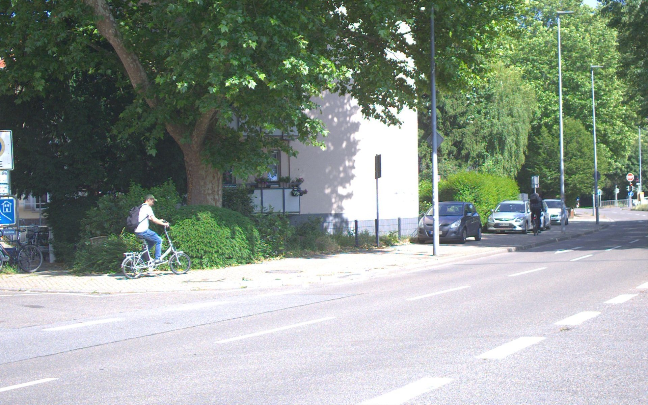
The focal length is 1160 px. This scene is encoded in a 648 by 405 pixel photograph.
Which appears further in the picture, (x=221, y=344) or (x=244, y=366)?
(x=221, y=344)

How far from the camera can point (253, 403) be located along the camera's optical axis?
28.7ft

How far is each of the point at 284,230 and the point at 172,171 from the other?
16.8 ft

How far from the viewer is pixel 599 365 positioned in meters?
10.3

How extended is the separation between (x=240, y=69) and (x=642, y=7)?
13348 millimetres

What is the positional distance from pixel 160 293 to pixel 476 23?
15050mm

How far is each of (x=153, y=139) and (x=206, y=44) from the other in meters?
9.37

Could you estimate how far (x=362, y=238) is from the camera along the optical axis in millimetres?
38186

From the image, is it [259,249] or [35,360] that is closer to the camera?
[35,360]

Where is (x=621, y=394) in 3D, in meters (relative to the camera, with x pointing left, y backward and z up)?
(-2.24, -8.65, -1.46)

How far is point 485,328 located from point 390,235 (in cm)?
2774

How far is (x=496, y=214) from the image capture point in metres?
54.1

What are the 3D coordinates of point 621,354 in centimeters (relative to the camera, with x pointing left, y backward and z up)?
(-284, -1095, -146)

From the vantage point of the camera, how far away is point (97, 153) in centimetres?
3267

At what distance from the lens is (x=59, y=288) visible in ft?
77.4

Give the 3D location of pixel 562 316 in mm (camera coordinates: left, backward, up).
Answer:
(-3041, -14645, -1478)

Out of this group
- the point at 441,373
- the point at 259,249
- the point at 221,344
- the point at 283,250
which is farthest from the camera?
the point at 283,250

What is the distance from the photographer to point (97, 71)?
114 ft

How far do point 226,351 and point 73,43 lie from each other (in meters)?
20.6

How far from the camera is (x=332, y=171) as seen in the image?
43528 mm

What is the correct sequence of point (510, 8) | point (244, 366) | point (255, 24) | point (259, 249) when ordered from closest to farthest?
point (244, 366) < point (255, 24) < point (259, 249) < point (510, 8)

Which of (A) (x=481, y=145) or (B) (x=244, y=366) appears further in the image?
(A) (x=481, y=145)

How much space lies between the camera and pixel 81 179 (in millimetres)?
33161
